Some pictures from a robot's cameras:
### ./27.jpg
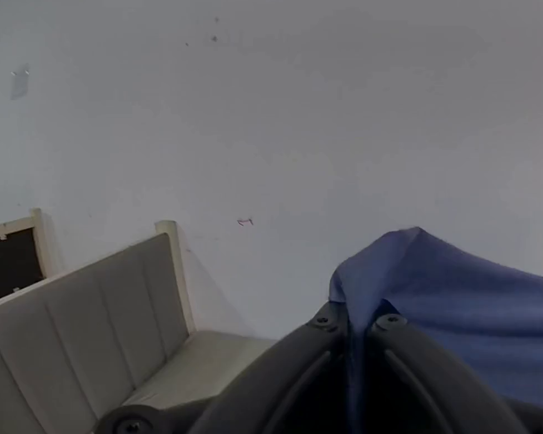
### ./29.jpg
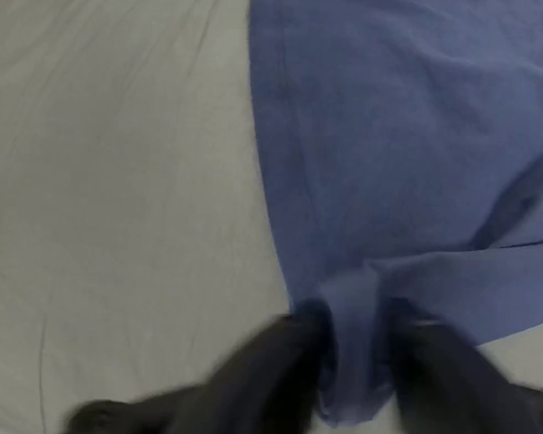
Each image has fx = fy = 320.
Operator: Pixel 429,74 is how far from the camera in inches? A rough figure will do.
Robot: 6
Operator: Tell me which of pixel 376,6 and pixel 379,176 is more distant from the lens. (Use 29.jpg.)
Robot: pixel 376,6
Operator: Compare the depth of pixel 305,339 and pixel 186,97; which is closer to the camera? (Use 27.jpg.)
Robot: pixel 305,339
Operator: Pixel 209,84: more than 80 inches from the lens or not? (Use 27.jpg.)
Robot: Nope.
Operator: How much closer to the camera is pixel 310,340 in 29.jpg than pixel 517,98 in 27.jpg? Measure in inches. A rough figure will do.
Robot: 20
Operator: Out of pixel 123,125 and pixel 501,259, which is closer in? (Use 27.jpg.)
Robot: pixel 501,259
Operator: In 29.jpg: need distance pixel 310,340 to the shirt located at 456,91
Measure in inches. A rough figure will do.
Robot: 6
